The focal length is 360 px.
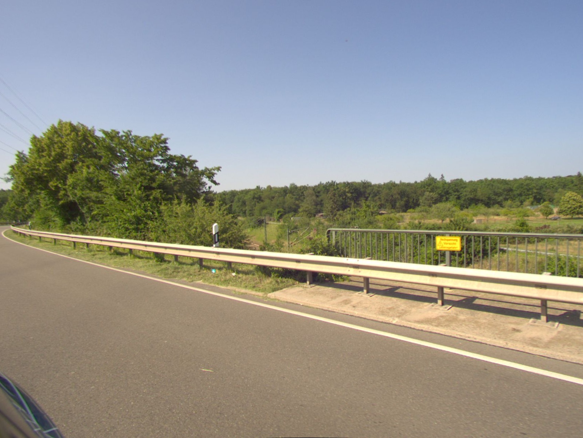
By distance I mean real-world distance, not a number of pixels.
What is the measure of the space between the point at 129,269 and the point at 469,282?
45.3 metres

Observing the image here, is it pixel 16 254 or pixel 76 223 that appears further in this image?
pixel 76 223

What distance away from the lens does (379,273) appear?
198 feet

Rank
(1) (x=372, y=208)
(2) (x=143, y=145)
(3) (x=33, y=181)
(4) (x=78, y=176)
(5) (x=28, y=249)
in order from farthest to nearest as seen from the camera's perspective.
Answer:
(1) (x=372, y=208)
(3) (x=33, y=181)
(4) (x=78, y=176)
(2) (x=143, y=145)
(5) (x=28, y=249)

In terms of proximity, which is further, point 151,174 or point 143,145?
point 143,145

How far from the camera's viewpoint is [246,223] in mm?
18265

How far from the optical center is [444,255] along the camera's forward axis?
50430 millimetres

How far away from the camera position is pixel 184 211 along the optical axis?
17500mm

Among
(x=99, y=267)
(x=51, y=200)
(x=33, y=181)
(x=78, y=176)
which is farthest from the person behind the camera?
(x=51, y=200)

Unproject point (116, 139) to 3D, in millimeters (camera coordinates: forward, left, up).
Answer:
(22711, 10618, 4719)

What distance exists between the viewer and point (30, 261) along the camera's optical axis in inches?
521

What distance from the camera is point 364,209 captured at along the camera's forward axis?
77.0 metres

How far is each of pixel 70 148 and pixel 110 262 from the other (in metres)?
22.0

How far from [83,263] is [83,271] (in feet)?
5.65

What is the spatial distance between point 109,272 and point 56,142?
25.9 meters

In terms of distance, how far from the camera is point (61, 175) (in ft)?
98.7

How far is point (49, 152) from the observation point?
3022 centimetres

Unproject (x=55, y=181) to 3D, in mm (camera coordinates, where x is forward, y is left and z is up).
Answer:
(29868, 18667, 2920)

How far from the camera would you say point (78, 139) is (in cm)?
3043

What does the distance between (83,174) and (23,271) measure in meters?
19.7

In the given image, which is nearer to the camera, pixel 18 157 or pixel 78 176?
pixel 78 176

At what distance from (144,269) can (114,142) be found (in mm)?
15117

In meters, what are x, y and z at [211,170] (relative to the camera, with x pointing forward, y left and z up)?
(25.94, 5.57, 3.31)
